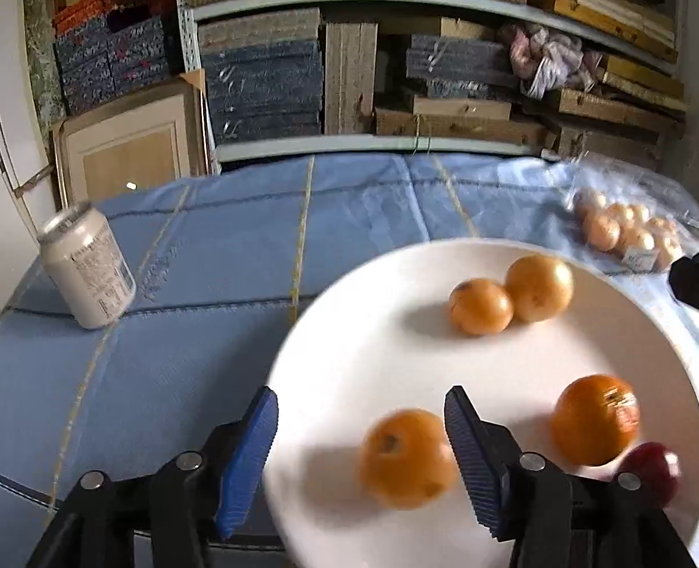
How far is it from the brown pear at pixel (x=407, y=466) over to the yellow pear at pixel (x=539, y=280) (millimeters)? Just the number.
146
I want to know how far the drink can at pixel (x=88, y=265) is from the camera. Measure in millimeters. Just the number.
205
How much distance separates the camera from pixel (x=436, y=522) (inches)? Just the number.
5
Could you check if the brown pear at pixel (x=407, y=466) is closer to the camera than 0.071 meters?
nope
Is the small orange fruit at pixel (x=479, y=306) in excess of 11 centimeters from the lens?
yep
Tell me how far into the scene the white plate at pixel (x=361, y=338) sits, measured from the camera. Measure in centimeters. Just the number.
20
